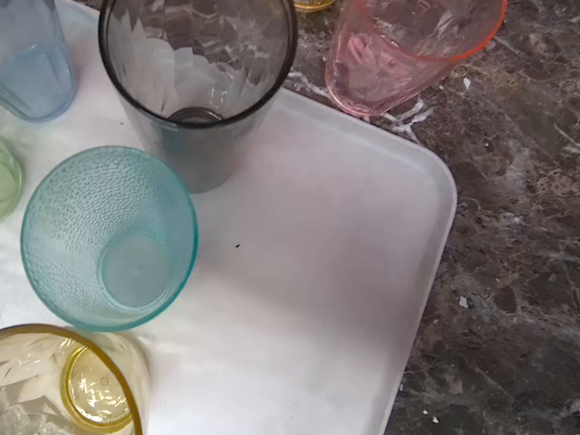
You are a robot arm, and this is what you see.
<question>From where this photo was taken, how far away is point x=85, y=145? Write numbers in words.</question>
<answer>twenty-eight centimetres</answer>
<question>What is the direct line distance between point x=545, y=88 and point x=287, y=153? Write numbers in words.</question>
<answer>twenty-one centimetres</answer>
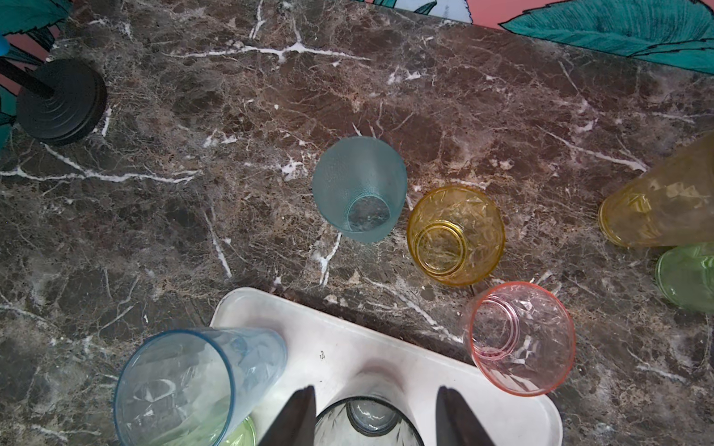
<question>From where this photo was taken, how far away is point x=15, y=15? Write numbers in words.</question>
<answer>forty-seven centimetres</answer>
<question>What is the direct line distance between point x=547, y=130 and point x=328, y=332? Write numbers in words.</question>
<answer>thirty-five centimetres</answer>
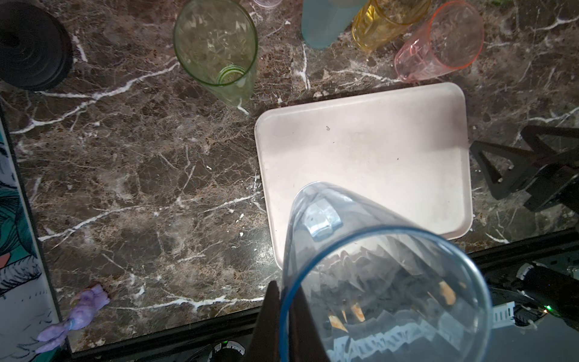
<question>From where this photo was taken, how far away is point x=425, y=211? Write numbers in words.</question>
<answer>thirty-nine centimetres</answer>
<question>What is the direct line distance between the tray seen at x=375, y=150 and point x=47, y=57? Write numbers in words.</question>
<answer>fifty-three centimetres</answer>
